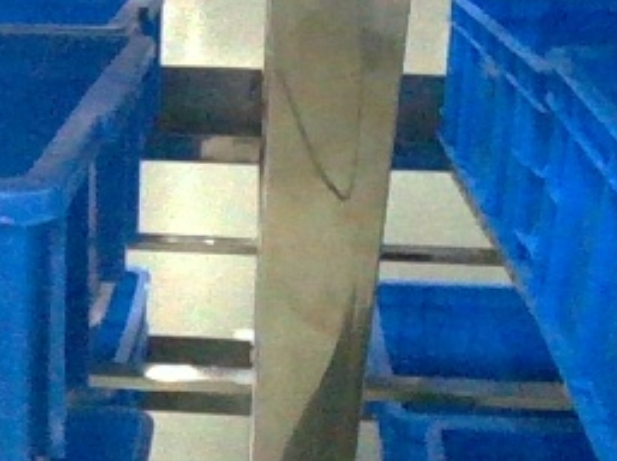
Input: I need the actual distance from the point at [346, 282] to the point at [109, 99], not the on-screen one.
Output: They're about 25.9 cm apart.
Input: I need the actual distance from the point at [121, 236] to the point at [99, 282], not the on-screen one.
Output: They're about 6.9 cm apart.
Input: I need the actual distance from the point at [538, 126] to the point at [130, 306], not the on-screen one.
Output: They're about 69.3 cm apart.
Input: What distance separates the point at [121, 236] from the camera?
Output: The depth is 67.9 cm.
Input: Of the point at [109, 99] and the point at [49, 320], which lies nearer to the camera?
Output: The closer one is the point at [49, 320].
Input: Is the point at [346, 282] set back farther from the camera than the point at [538, 126]? (yes/no)
Output: No.
